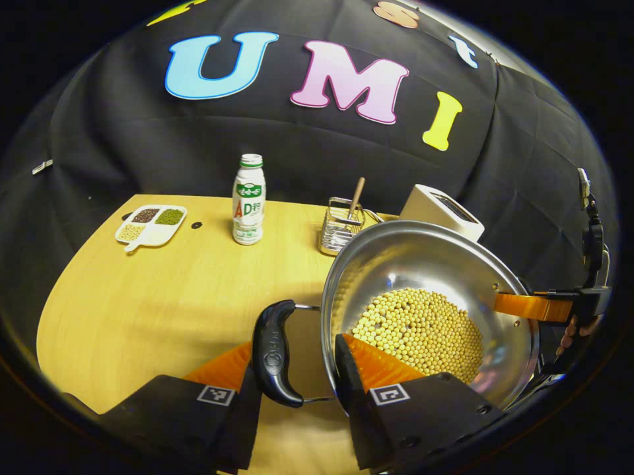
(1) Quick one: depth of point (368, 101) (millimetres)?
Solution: 526 mm
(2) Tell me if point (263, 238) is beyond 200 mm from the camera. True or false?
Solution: True
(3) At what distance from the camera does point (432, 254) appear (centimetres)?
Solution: 23.7 cm
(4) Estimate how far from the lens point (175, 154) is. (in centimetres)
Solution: 48.2 cm
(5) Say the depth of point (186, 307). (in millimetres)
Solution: 268 mm
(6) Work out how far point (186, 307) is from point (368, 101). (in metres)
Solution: 0.765 m
